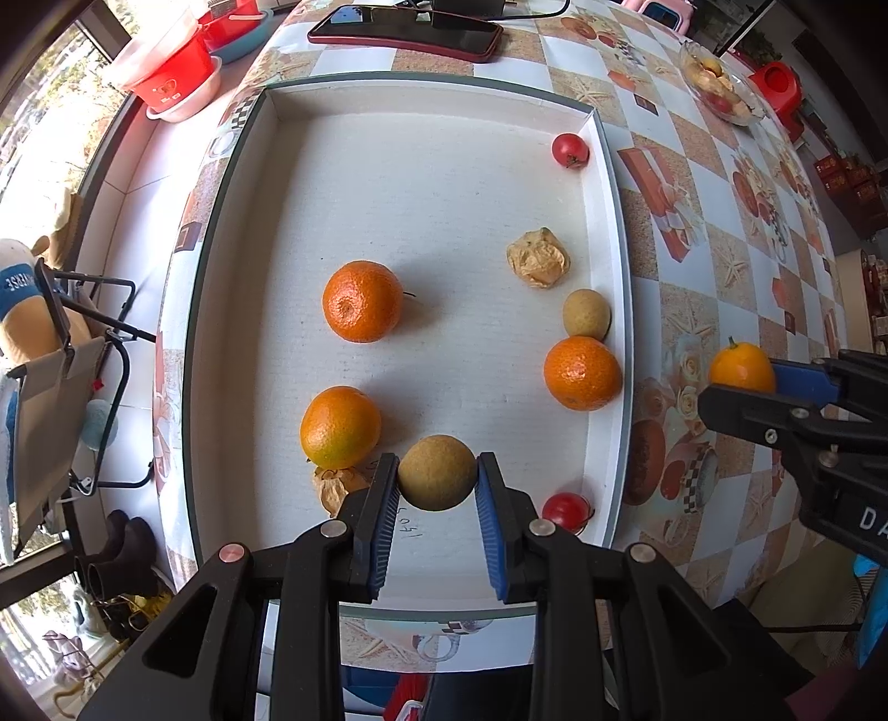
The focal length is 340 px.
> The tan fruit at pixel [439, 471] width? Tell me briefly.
The tan fruit at pixel [439, 471] is roughly 1 inch across.
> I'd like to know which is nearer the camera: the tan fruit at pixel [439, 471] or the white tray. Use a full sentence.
Of the tan fruit at pixel [439, 471] and the white tray, the one in front from the camera's view is the tan fruit.
